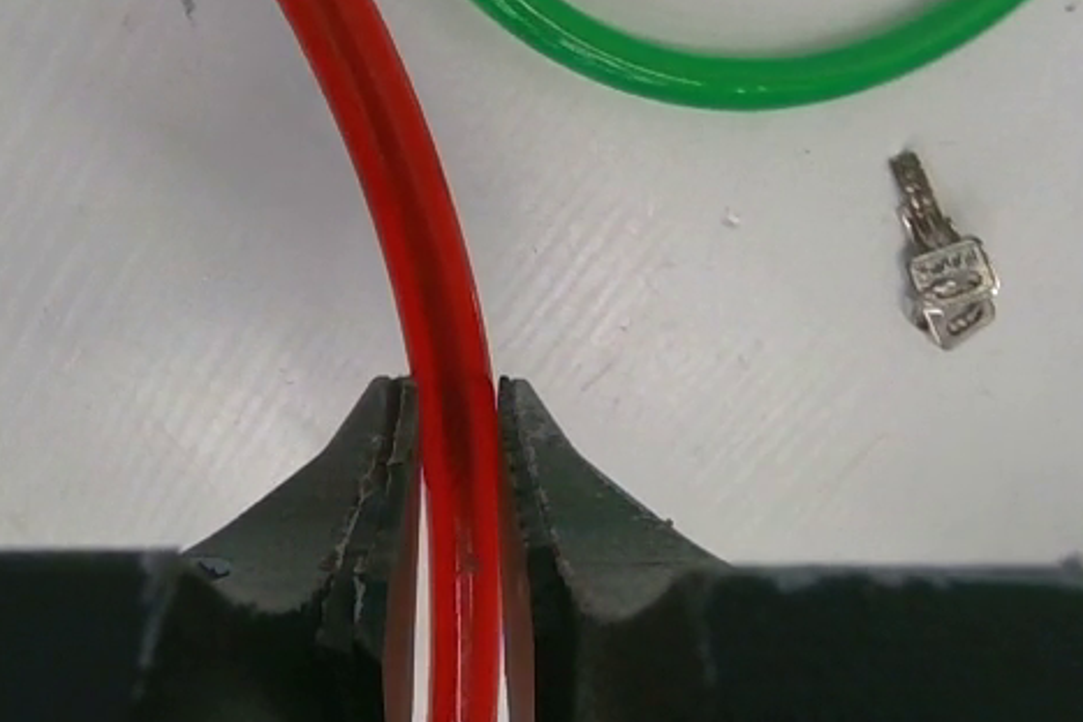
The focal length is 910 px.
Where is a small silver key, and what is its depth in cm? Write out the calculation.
Pixel: (952, 278)
Opposite edges: (911, 252), (979, 242)
Span in pixels = √((979 − 911)² + (252 − 242)²) = 69 px
Physical span ≈ 1.8 cm
Distance from the camera = focal length × physical span / span in pixels = 910 × 1.8 / 69 = 23.7 cm
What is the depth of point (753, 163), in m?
0.219
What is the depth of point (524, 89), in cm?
20.7
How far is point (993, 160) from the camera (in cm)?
22.6
